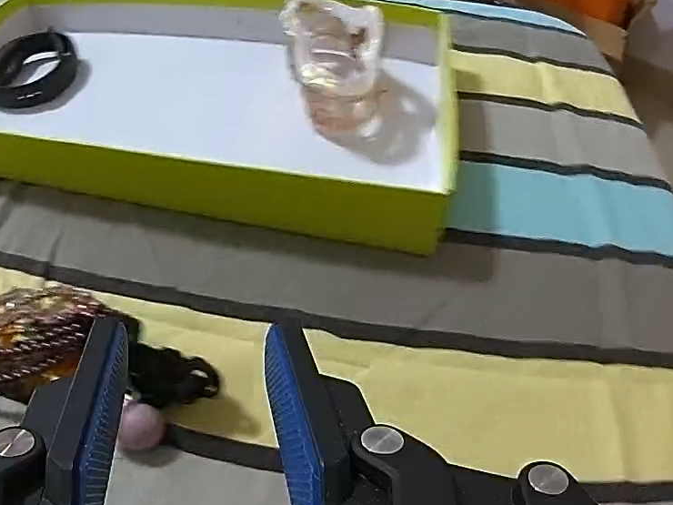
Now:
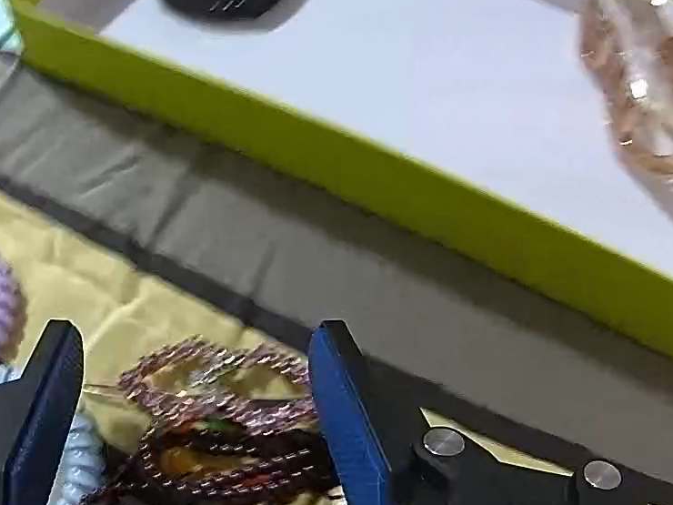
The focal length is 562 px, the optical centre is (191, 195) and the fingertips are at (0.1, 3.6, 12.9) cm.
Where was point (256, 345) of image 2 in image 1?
[53, 287]
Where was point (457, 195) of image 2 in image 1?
[175, 167]
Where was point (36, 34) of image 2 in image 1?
out of view
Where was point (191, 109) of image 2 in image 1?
[11, 161]
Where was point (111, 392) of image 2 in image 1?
out of view
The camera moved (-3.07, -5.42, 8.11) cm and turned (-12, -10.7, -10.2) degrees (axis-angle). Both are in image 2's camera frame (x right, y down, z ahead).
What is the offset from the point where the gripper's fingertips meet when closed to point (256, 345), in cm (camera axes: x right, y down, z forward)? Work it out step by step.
Match in image 1: (53, 287)
Lens distortion: small
With the camera's turn undone = (53, 287) rotated by (12, 10.7, 10.2) degrees = (158, 152)
Disparity in y = 152 - 345 = -193 px
Pixels from centre = 152 - 195 = -43 px
Depth = (focal length · move down - pixels from centre · move ahead) / disparity = (562 · (-5.42) - (-43) · 8.11) / (-193) = (-3046.04 - (-348.73)) / (-193) = -2697.31 / (-193) = 14.0 cm
Right of the camera ≈ 1.7 cm
Down from the camera ≈ 3.9 cm
Offset = (right, down, depth) - fingertips = (1.7, 3.9, 14.0) - (0.1, 3.6, 12.9) = (1.6, 0.3, 1.1) cm
Would closing now pinch that exact spot? maybe
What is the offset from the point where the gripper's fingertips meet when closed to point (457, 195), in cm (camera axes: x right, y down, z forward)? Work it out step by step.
Match in image 1: (175, 167)
Lens distortion: too large to triangulate
Depth ≈ 12.3 cm
Right of the camera ≈ 6.3 cm
Down from the camera ≈ 0.0 cm
Offset = (right, down, depth) - fingertips = (6.3, 0.0, 12.3) - (0.1, 3.6, 12.9) = (6.2, -3.6, -0.6) cm
Would closing now pinch that exact spot? no
